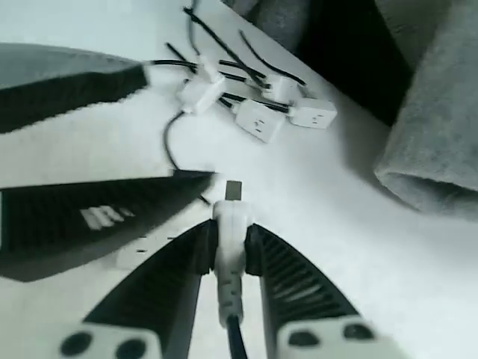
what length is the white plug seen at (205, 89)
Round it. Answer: 6 centimetres
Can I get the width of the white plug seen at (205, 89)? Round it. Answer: 4 centimetres
